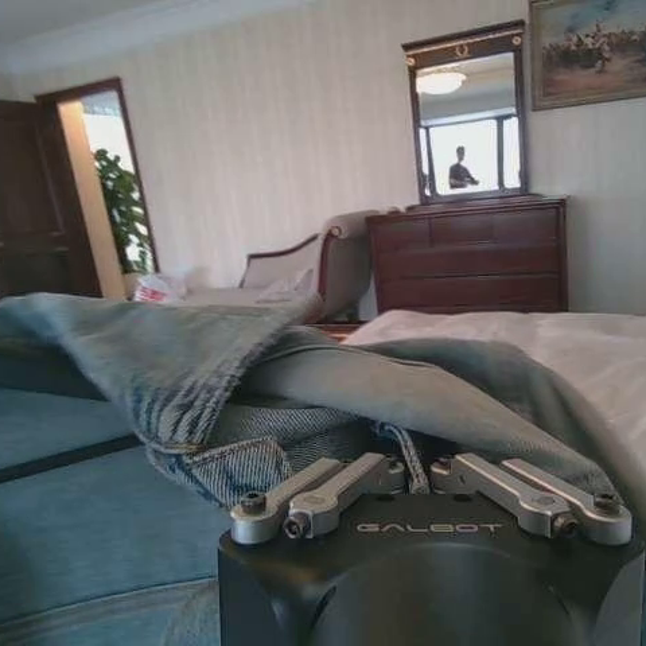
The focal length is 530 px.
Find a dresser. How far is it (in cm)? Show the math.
Position in the image: (479, 255)
Edges: (373, 259), (565, 252)
Apparent span = sqrt((565 - 373)**2 + (259 - 252)**2) = 192 px
True span ~ 112.0 cm
Depth = focal length * true span / apparent span = 530 * 112.0 / 192 = 309.2 cm
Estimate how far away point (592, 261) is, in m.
3.291
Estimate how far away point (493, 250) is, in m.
3.003
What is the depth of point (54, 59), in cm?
424.9
